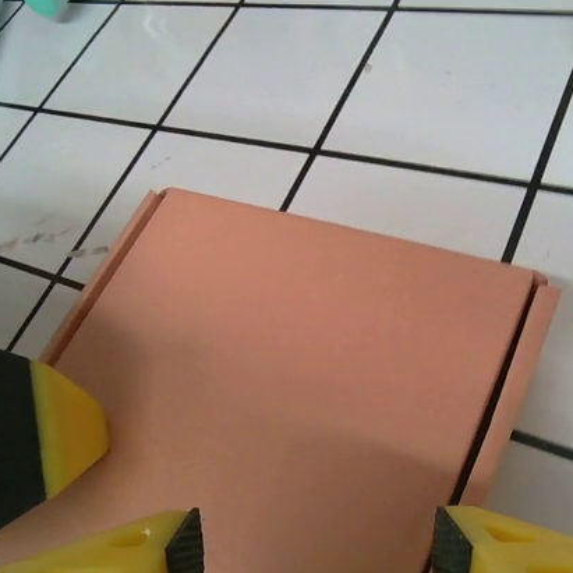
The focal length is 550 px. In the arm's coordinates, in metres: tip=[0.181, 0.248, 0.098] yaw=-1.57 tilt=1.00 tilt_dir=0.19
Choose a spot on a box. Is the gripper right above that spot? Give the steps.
Box: at (310, 381)
Going straight down, the gripper lands at: (376, 570)
Offset right in the picture: about -0.016 m
Offset up in the picture: about 0.053 m
Picture right, in the arm's axes = (cos(yaw), sin(yaw)) = (cos(-1.57), sin(-1.57)) = (0.001, -1.000)
Picture up, in the arm's axes = (-sin(yaw), cos(yaw)) = (1.000, 0.001)
Move = offset right * picture right + offset up * picture up = -0.016 * (0.001, -1.000) + 0.053 * (1.000, 0.001) = (0.053, 0.016) m
Goal = tip + move = (0.181, 0.248) + (0.053, 0.016) = (0.234, 0.264) m
Length of the move = sqrt(0.053^2 + 0.016^2) = 0.055 m
Lined up (within 0.02 m)? 0.055 >= 0.02, so no
